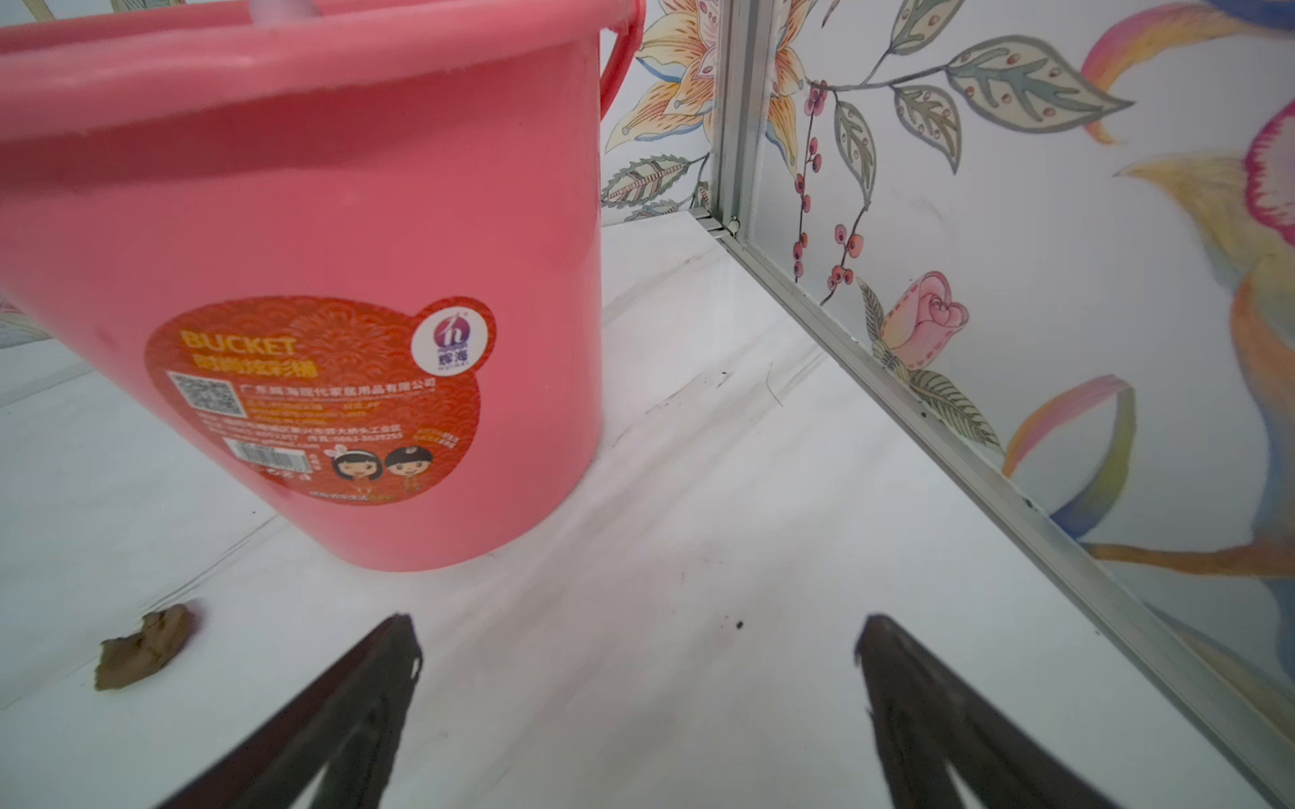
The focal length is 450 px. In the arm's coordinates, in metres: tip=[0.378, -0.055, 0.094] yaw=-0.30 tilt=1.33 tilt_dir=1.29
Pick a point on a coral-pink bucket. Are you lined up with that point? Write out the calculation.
Coral-pink bucket: at (315, 210)
Going straight down, the gripper lands at: (649, 761)
Offset right in the image ≈ -0.064 m
Offset up in the image ≈ 0.055 m
Image right, in the arm's axes = (cos(yaw), sin(yaw)) = (cos(-0.30), sin(-0.30)) = (0.955, -0.296)
Image up, in the arm's axes = (-sin(yaw), cos(yaw)) = (0.296, 0.955)
Move = offset right × image right + offset up × image up = -0.064 × (0.955, -0.296) + 0.055 × (0.296, 0.955) = (-0.045, 0.071) m
Target = tip + move = (0.378, -0.055) + (-0.045, 0.071) = (0.333, 0.016) m
Distance to move = √((-0.045)² + 0.071²) = 0.084 m
Lined up (within 0.02 m)? 0.084 ≥ 0.02, so no
